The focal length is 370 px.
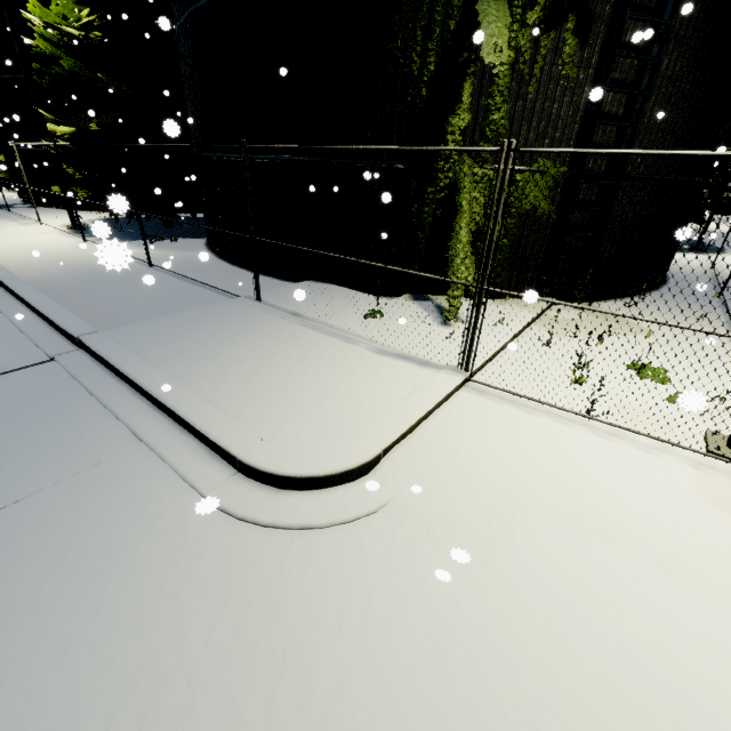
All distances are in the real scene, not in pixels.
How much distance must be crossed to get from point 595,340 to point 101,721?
838 cm

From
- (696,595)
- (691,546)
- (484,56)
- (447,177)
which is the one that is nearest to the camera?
(696,595)

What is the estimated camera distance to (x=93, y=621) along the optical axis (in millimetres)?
2578

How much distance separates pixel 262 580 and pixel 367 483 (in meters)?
1.19

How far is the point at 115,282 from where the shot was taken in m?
9.37

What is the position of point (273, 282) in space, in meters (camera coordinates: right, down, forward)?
(-2.47, -2.22, 9.82)

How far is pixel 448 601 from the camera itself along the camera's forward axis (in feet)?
9.20

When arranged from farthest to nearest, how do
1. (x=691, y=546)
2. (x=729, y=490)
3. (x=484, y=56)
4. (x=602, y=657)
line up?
(x=484, y=56)
(x=729, y=490)
(x=691, y=546)
(x=602, y=657)

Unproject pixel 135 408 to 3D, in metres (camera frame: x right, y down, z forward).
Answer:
(-2.93, 0.55, 4.66)

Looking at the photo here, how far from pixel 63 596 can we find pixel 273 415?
2.29 m

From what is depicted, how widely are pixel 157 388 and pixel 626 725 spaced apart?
5259 millimetres

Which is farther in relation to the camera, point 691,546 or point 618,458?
point 618,458

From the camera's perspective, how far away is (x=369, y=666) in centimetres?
242

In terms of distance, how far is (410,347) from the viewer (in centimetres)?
622

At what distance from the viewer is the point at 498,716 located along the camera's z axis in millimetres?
2225

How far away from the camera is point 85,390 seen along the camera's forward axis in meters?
5.12

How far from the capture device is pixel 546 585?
9.70 feet

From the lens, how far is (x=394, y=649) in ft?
8.25

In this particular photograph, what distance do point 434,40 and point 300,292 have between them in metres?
6.01

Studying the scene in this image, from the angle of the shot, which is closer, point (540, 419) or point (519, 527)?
point (519, 527)

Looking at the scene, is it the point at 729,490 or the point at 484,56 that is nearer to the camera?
the point at 729,490

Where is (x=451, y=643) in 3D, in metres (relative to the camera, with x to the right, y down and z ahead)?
(0.60, 1.94, 2.55)

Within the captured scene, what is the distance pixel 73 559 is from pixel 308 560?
190cm
